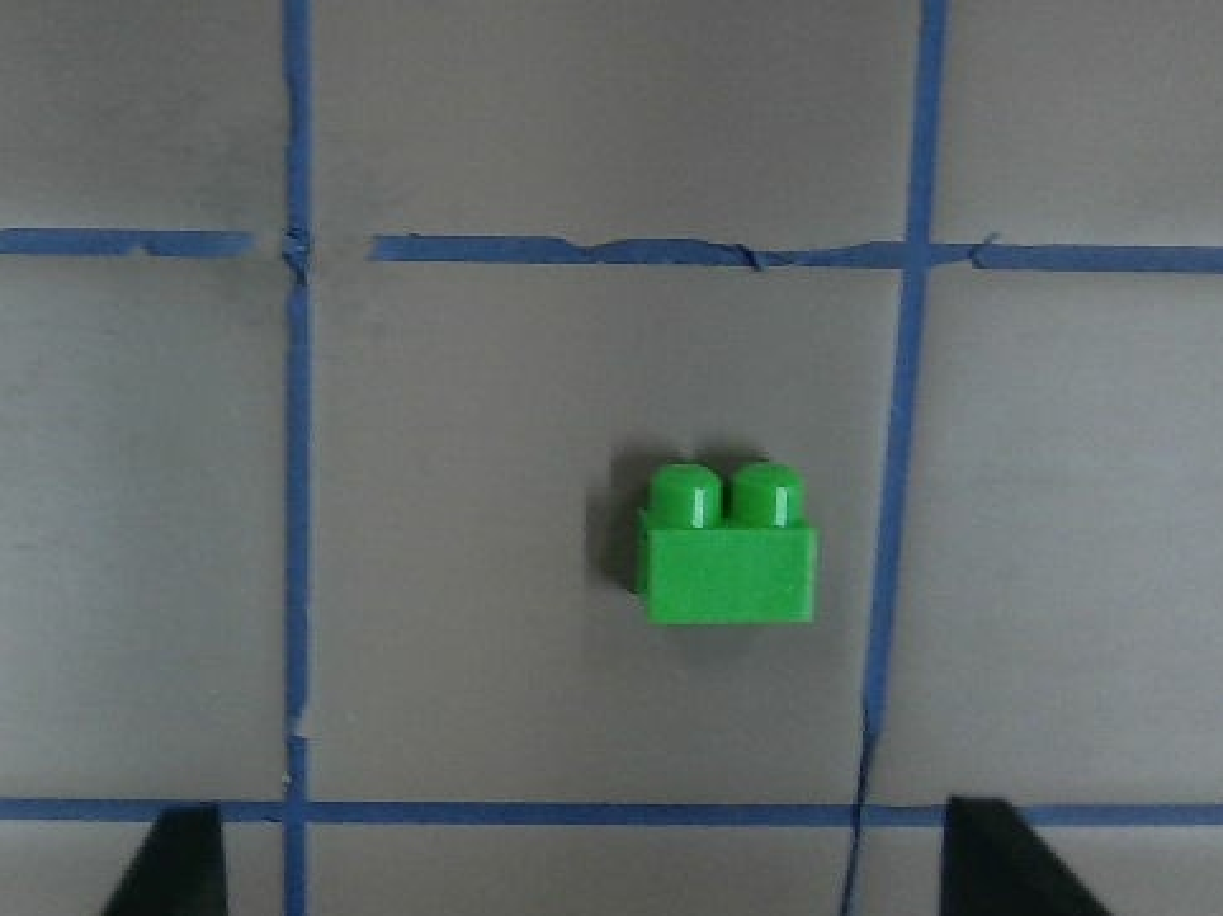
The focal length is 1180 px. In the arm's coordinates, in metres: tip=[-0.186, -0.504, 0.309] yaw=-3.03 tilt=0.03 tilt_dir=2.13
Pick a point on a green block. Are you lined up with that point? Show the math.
Green block: at (714, 569)
Spot straight below the gripper: (513, 447)
Offset right in the picture ≈ 0.074 m
Offset up in the picture ≈ -0.045 m
Picture right, in the arm's axes = (cos(yaw), sin(yaw)) = (cos(-3.03), sin(-3.03)) = (-0.994, -0.111)
Picture up, in the arm's axes = (-sin(yaw), cos(yaw)) = (0.111, -0.994)
Move = offset right × picture right + offset up × picture up = 0.074 × (-0.994, -0.111) + (-0.045) × (0.111, -0.994) = (-0.079, 0.037) m
Target = tip + move = (-0.186, -0.504) + (-0.079, 0.037) = (-0.265, -0.467) m
Length of the move = √((-0.079)² + 0.037²) = 0.087 m
Lined up (within 0.02 m)? 0.087 ≥ 0.02, so no
